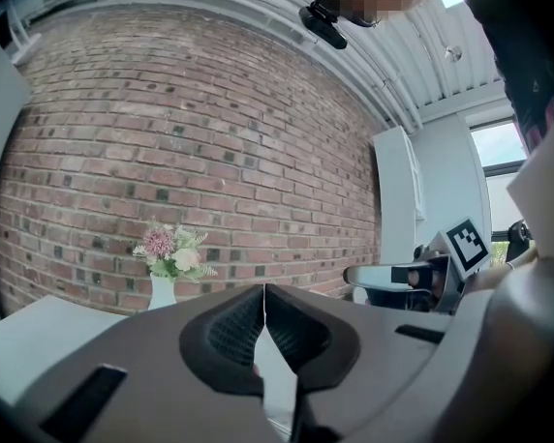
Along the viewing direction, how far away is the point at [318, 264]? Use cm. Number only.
72.6
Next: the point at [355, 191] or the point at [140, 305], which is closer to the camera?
point at [140, 305]
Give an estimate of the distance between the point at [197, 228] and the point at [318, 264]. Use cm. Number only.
58.6
